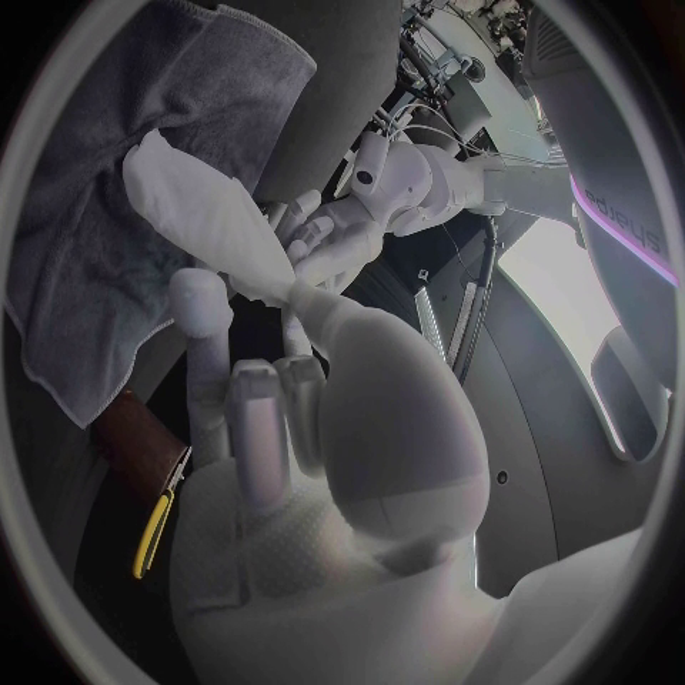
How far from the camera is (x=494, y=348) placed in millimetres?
1513

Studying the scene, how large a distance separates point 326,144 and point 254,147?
0.867 feet

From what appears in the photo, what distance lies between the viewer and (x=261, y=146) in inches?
7.22

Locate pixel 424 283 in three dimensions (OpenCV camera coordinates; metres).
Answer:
(1.533, -0.830, 3.129)

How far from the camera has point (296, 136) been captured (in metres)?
0.239

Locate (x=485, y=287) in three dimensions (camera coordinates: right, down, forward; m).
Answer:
(0.572, -0.168, 0.601)

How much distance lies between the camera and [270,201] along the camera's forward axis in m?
0.331

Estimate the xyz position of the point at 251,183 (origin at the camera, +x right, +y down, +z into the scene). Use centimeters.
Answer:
(-12.2, -18.1, 22.3)

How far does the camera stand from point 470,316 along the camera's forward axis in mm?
663

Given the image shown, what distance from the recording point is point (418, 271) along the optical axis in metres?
3.120

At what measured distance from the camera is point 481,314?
603 millimetres

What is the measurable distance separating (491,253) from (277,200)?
2.530 feet

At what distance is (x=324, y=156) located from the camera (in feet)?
1.310

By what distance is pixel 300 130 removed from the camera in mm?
235

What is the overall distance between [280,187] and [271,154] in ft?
0.349

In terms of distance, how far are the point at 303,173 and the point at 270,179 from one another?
0.449ft
